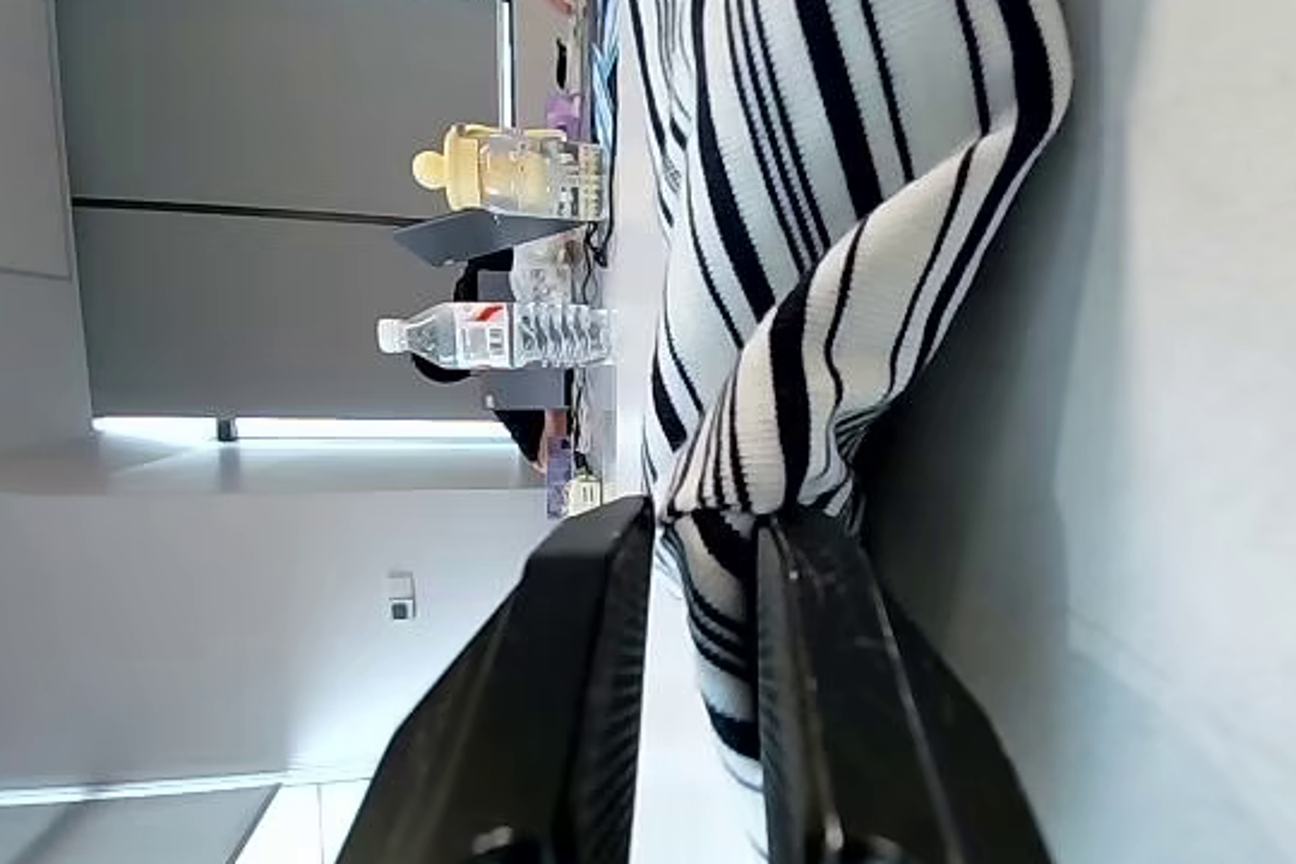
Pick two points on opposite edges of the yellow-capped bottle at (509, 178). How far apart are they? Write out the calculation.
Physical size ≈ 8.3 cm
Edge pixels: (507, 212), (514, 130)
Size in pixels = √((514 − 507)² + (212 − 130)²) = 82 px
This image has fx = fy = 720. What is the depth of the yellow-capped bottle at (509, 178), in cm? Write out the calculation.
Depth = focal length × physical size / size in pixels = 720 × 8.3 / 82 = 72.9 cm
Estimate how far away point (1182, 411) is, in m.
0.074
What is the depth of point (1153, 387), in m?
0.077
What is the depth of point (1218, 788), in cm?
7.2
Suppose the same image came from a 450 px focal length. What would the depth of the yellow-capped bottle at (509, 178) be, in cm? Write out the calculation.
Depth = focal length × physical size / size in pixels = 450 × 8.3 / 82 = 45.5 cm
